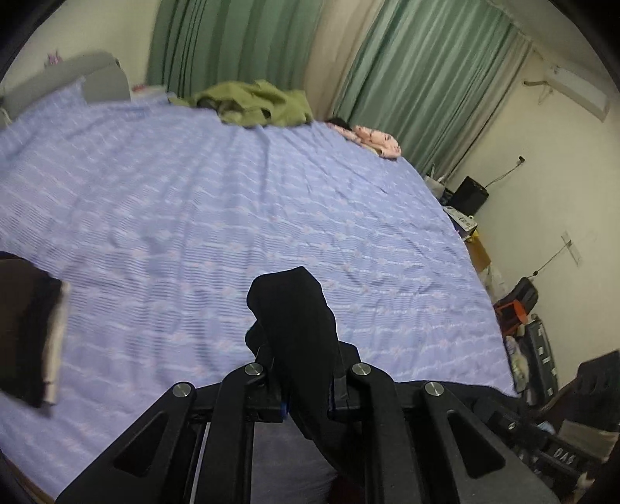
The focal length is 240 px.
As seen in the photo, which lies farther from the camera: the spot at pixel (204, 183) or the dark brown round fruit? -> This photo doesn't show any dark brown round fruit.
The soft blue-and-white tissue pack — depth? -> No soft blue-and-white tissue pack in view, so I can't say.
Checking: how far is the spot at pixel (183, 370) from my camera right now? -> It's roughly 12.3 inches from the lens.
dist the spot at pixel (418, 88) to the spot at pixel (384, 112)? -> Roughly 17.1 inches in a straight line.
Find the green garment and give the pixel. -> (255, 102)
what is the distance from camera to the bed at (232, 213) minus the distance to the spot at pixel (209, 335) -> The bed at (232, 213) is farther by 6.5 inches.
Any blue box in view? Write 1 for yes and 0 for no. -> 0
